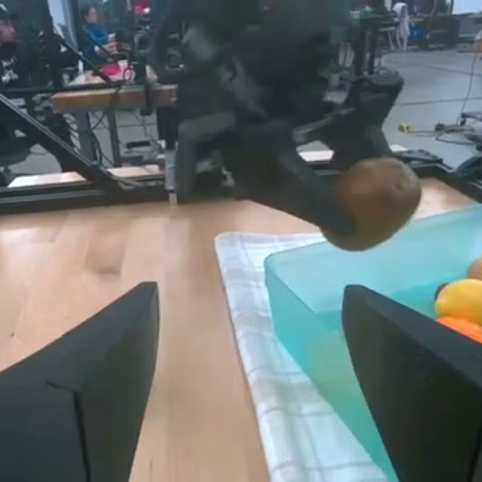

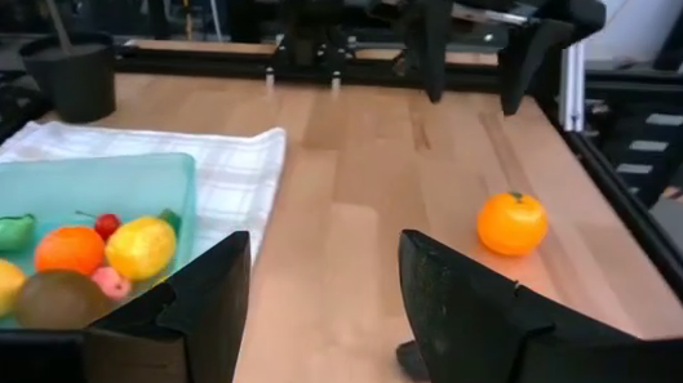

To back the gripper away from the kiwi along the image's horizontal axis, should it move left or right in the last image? Right.
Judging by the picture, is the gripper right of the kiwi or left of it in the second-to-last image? Left.
